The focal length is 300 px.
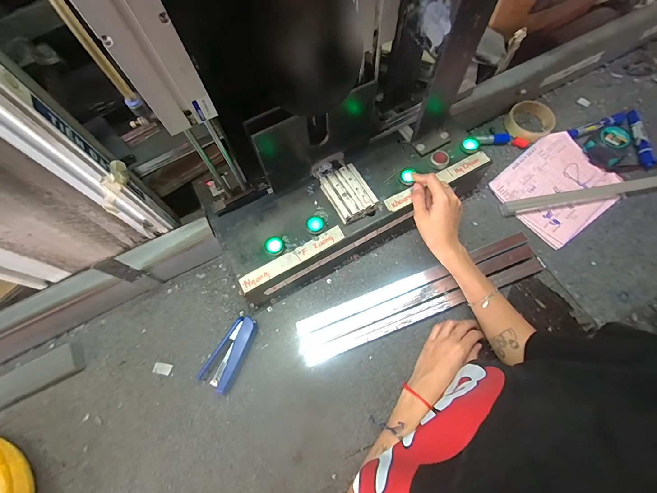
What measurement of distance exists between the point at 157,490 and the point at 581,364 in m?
0.532

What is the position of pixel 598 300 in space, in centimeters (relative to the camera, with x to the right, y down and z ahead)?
(43.1, 8.7, 48.6)

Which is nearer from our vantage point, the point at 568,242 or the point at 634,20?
the point at 568,242

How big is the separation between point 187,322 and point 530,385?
1.543 feet

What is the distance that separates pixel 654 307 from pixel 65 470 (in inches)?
80.29

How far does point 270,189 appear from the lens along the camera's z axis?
489mm

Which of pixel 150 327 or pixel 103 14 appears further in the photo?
pixel 150 327

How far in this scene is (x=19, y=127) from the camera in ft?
0.878

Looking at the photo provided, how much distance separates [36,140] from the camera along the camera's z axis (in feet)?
0.927

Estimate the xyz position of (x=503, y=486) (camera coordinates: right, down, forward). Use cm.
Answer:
(11.7, 16.0, 20.3)

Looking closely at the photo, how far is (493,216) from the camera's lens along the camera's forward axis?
551mm

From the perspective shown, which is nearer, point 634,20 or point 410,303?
point 410,303

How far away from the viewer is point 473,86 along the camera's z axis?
53.6 cm

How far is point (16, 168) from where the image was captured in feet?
0.968

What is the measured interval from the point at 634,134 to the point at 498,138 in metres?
0.258

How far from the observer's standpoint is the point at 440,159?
49.0 centimetres

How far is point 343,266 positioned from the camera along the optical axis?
1.722 ft

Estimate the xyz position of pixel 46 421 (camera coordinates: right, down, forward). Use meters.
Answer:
(-0.418, 0.260, 0.451)

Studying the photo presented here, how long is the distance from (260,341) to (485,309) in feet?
1.120

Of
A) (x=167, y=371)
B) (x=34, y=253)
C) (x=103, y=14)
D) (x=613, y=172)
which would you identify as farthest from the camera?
(x=613, y=172)

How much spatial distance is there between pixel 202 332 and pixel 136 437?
165mm

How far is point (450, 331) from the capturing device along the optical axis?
0.449 metres

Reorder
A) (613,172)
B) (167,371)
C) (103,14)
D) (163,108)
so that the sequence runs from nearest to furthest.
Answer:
(103,14)
(163,108)
(167,371)
(613,172)
